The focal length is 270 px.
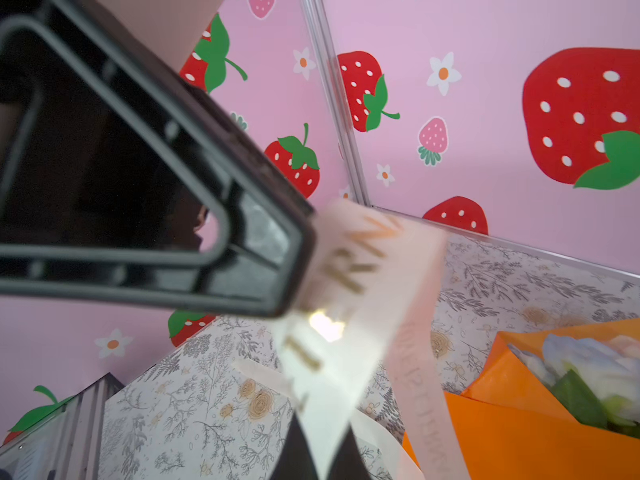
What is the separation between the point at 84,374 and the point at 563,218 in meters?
0.911

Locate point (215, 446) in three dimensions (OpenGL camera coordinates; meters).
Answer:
(-0.143, -0.264, -0.375)

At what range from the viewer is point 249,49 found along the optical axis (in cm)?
55.9

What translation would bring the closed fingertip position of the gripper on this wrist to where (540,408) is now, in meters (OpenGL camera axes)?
(0.202, -0.095, -0.153)

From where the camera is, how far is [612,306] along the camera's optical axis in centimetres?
34.8

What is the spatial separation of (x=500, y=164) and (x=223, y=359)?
592 mm

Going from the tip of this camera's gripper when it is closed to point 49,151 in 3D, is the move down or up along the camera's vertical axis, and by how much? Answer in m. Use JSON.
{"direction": "up", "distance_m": 0.067}

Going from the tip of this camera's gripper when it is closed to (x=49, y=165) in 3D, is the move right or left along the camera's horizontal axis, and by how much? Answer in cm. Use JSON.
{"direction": "left", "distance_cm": 6.0}

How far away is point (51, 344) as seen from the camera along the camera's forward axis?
501 millimetres

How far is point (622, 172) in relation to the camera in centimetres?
34.9

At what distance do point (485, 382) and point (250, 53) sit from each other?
26.15 inches

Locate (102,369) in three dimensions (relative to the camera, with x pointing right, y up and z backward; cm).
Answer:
(-44.6, -24.7, -55.8)

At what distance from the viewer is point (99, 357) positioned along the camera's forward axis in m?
0.550

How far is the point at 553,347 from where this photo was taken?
264 mm

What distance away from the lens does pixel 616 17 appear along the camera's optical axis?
0.962ft

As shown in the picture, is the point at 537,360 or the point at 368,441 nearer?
the point at 537,360

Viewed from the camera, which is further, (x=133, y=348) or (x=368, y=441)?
(x=133, y=348)

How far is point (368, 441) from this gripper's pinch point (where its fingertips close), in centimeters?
28.8

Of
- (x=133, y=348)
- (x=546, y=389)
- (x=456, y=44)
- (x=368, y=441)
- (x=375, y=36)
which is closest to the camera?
(x=546, y=389)

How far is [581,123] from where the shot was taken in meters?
0.358

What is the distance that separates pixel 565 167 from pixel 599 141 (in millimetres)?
49

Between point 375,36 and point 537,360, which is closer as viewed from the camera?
point 537,360

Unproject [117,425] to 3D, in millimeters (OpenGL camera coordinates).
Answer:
(-339, -291, -457)

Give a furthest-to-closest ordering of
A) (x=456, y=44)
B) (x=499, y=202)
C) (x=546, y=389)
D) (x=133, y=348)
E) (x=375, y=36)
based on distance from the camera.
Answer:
(x=133, y=348) → (x=375, y=36) → (x=499, y=202) → (x=456, y=44) → (x=546, y=389)

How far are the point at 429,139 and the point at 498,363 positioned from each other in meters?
0.415

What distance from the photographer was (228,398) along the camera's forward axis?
430 millimetres

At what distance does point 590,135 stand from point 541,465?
14.86 inches
